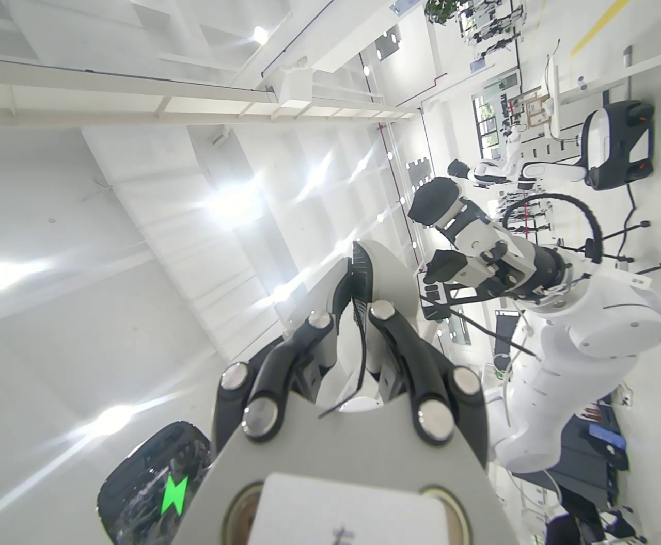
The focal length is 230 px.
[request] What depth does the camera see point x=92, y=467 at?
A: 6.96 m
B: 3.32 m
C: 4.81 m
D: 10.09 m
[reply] B: 3.32 m
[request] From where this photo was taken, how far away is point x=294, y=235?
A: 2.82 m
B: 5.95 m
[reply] B: 5.95 m
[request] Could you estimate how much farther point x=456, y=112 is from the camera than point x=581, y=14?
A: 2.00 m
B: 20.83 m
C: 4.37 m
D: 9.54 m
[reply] C: 4.37 m
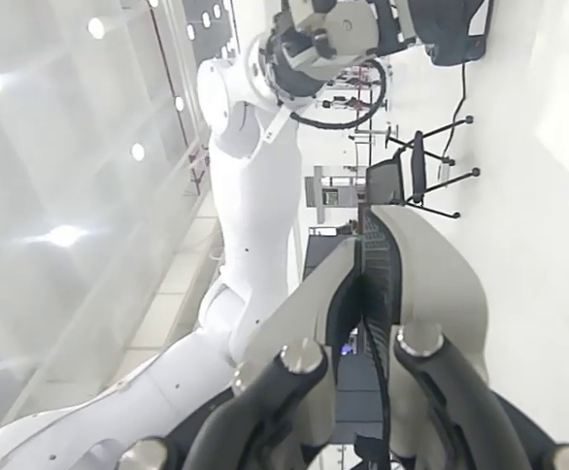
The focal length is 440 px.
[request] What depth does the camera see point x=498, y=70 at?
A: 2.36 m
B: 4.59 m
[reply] A: 2.36 m
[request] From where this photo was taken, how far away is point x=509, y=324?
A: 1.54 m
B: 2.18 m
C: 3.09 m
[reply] B: 2.18 m
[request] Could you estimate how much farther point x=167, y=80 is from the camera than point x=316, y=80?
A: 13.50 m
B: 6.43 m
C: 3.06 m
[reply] B: 6.43 m
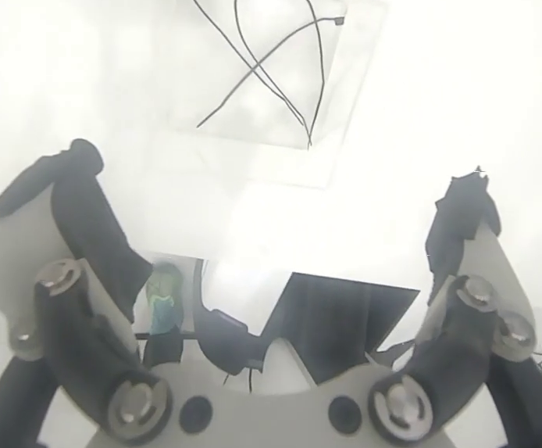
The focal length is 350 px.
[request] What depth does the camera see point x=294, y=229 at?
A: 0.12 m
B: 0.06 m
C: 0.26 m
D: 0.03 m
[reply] C: 0.26 m
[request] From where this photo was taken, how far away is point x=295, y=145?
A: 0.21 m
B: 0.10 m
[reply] A: 0.21 m
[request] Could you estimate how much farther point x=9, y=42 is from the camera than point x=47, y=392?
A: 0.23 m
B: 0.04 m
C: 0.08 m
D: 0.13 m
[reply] C: 0.08 m
